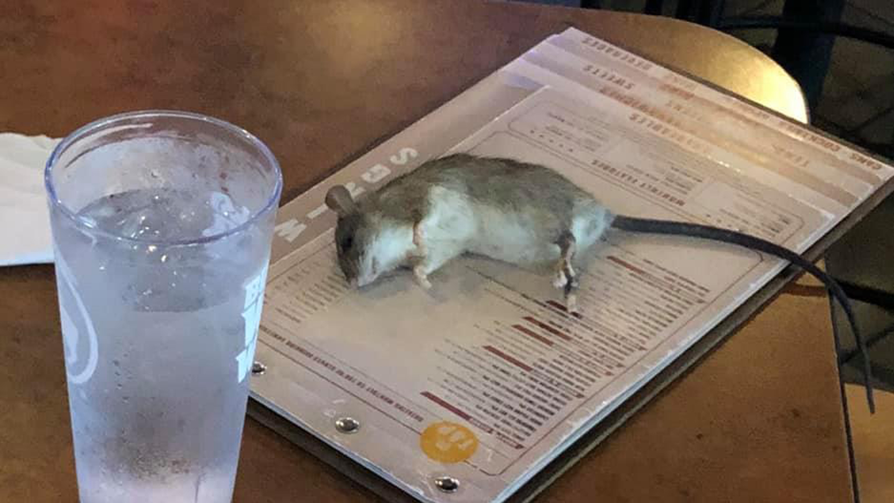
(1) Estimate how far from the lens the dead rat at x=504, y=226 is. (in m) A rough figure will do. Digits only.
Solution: 0.86
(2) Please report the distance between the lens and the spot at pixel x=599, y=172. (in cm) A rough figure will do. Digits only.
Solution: 92
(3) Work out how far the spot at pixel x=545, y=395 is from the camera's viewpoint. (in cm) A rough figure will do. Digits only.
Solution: 79
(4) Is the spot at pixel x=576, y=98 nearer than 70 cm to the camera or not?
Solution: no
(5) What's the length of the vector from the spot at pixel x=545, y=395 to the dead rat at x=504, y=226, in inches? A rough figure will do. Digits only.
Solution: 4
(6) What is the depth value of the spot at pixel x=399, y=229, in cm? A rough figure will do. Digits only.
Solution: 85
